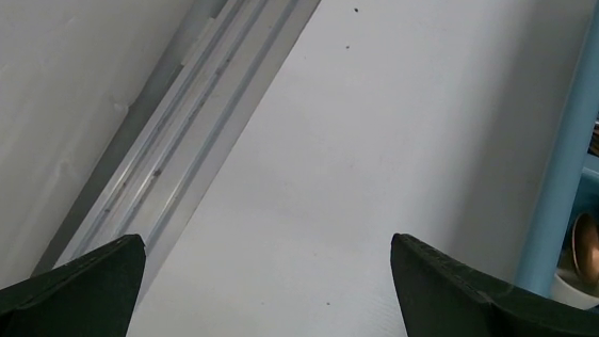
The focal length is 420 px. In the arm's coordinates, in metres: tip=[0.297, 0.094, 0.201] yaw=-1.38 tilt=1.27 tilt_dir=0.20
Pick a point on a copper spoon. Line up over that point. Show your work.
Copper spoon: at (591, 263)
Where the gripper would land: (279, 309)
Error right in the picture ≈ 0.213 m
Error up in the picture ≈ 0.022 m
Picture right, in the arm's axes = (cos(yaw), sin(yaw)) = (cos(-1.38), sin(-1.38)) = (0.190, -0.982)
Picture up, in the arm's axes = (-sin(yaw), cos(yaw)) = (0.982, 0.190)
Move = error right × picture right + error up × picture up = 0.213 × (0.190, -0.982) + 0.022 × (0.982, 0.190) = (0.062, -0.205) m
New position = tip + move = (0.297, 0.094) + (0.062, -0.205) = (0.359, -0.111) m
Distance to move = √(0.062² + (-0.205)²) = 0.214 m
Lined up before the move (within 0.02 m)? 0.214 ≥ 0.02, so no
